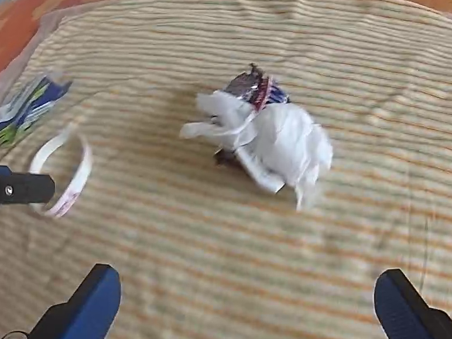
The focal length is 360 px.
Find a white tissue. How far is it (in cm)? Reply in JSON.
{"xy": [278, 143], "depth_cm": 20.1}
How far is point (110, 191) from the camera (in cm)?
24.8
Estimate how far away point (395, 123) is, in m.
0.244
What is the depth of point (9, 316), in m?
0.203
